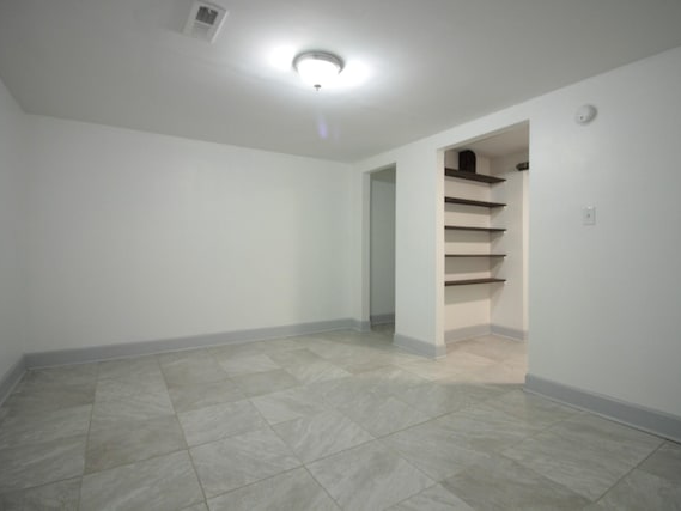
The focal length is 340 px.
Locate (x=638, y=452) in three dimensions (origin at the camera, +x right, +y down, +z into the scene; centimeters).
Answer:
(177, 117, 197)

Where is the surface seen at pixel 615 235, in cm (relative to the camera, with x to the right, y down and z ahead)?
(196, -14, 236)

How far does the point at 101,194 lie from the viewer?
12.3ft

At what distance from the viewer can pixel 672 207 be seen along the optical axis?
212 cm

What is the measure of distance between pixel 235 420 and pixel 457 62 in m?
2.94

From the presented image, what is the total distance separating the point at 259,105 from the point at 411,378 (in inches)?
113

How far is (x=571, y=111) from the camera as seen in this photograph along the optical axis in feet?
8.56

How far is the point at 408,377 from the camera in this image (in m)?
3.22

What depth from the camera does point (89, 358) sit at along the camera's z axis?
3.66 metres

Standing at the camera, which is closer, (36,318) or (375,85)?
(375,85)

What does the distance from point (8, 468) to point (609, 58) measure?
437cm

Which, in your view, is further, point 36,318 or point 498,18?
point 36,318

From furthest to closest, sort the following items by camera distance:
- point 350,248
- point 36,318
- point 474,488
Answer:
point 350,248 → point 36,318 → point 474,488

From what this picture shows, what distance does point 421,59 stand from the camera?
7.53 ft

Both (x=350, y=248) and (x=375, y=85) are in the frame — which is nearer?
(x=375, y=85)

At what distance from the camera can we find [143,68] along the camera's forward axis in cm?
251

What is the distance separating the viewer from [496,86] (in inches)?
105

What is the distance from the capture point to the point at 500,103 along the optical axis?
2959 mm

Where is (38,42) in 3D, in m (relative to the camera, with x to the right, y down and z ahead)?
(-1.89, -1.34, 2.20)

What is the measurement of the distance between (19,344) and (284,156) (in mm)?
3452

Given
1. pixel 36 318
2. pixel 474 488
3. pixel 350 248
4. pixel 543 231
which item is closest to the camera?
pixel 474 488

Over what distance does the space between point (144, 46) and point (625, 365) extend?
3871 millimetres

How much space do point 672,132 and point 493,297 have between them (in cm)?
313
